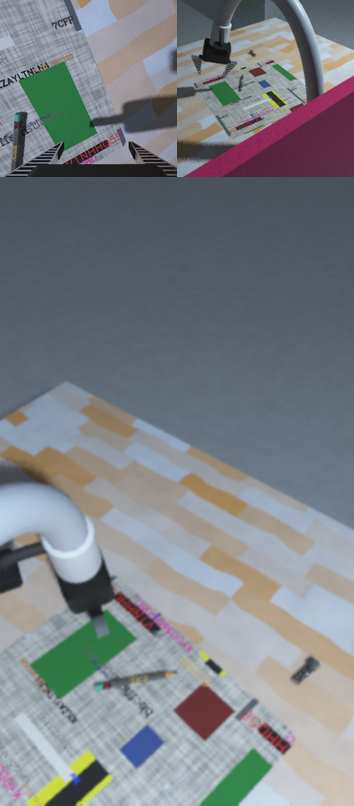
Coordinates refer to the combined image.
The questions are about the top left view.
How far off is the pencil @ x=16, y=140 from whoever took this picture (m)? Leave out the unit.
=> 0.192
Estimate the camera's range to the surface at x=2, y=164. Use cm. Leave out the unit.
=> 20.3
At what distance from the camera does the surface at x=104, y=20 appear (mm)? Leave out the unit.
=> 192
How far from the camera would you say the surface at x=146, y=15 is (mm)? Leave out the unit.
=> 204
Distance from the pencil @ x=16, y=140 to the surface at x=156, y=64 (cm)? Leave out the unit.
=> 24.8
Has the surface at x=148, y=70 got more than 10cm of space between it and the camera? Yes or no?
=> yes
